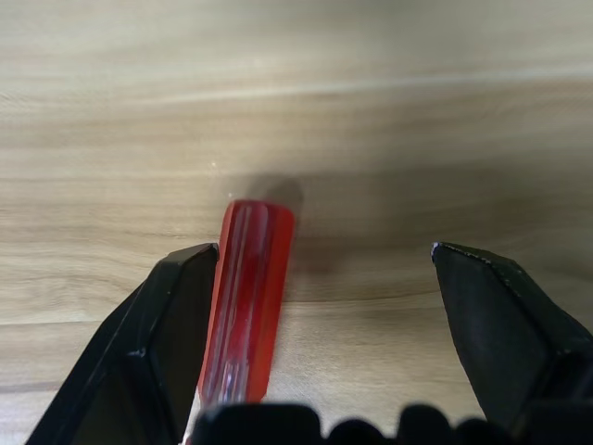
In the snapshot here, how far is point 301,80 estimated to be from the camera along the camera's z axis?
13.7cm

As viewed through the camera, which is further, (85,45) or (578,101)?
(85,45)

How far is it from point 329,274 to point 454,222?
46mm

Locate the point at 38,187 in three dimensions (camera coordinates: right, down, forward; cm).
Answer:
(-10.3, -1.5, 14.4)

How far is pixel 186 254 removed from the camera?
9.1cm

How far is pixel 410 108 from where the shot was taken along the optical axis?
0.427ft

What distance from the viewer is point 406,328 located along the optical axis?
0.120 m

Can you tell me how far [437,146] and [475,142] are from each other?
0.043 feet

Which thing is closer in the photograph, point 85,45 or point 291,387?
point 291,387

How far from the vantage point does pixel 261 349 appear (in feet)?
0.370

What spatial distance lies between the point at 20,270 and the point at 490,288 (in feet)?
0.528

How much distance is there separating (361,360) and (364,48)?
0.367 feet

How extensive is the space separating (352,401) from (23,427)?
0.121 m

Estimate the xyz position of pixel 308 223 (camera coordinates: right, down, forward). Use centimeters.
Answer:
(0.4, 0.0, 13.0)

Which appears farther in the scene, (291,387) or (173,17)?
(173,17)

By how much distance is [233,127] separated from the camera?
0.453 feet

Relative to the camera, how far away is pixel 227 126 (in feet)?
0.454

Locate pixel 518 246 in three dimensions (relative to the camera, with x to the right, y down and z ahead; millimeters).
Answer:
(73, 7, 119)

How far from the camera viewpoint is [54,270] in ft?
0.455

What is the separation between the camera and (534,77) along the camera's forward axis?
0.127 meters

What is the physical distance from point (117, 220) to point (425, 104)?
12.2cm
